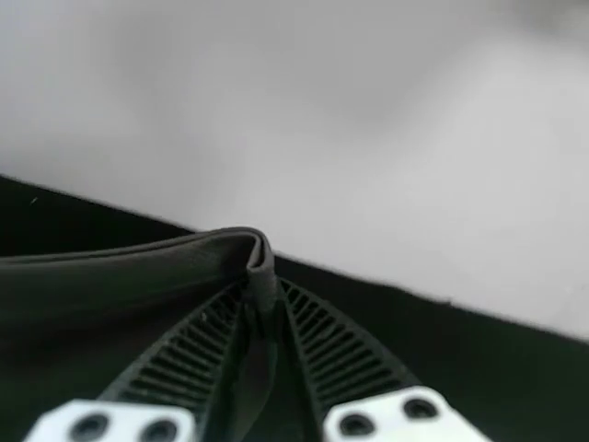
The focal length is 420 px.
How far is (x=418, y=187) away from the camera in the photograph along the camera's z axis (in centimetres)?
28.1

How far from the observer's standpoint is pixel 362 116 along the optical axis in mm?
262

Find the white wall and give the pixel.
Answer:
[368, 110]

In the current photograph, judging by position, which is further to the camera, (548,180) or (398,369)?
(548,180)

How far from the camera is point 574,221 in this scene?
28.3cm

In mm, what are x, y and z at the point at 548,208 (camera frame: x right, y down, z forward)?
(172, -4, 280)

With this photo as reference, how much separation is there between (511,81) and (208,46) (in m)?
0.179

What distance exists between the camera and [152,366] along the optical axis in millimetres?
88

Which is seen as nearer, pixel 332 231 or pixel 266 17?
pixel 266 17

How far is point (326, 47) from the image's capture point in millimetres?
245

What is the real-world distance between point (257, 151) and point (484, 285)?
0.647ft

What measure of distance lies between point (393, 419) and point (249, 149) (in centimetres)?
22.7

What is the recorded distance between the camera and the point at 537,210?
28.1 centimetres

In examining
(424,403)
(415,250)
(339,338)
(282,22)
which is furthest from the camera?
(415,250)

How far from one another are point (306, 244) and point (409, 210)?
7.9cm

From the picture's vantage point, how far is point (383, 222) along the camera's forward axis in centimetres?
29.6

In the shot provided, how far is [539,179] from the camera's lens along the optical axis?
27.0 cm

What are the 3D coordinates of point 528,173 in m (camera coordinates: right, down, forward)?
(0.152, -0.026, 0.268)
